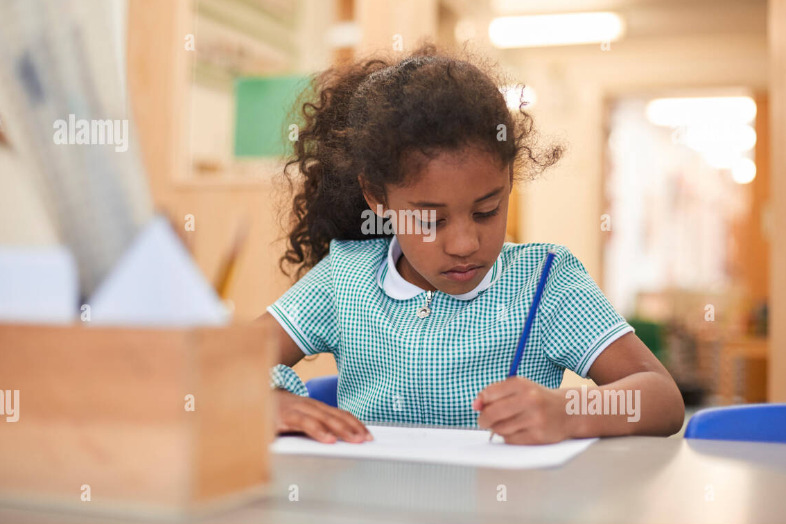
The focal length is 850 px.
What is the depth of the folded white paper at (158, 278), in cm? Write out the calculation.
Endpoints: (87, 312), (229, 312)
True size ≈ 7.6 cm
Size in pixels = 229 − 87 = 142 px
Depth = focal length × true size ÷ size in pixels = 850 × 7.6 ÷ 142 = 45.5 cm
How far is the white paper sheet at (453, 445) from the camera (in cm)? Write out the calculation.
Endpoints: (280, 437), (573, 457)
True size ≈ 25.3 cm
Size in pixels = √((573 − 280)² + (457 − 437)²) = 294 px
Depth = focal length × true size ÷ size in pixels = 850 × 25.3 ÷ 294 = 73.1 cm
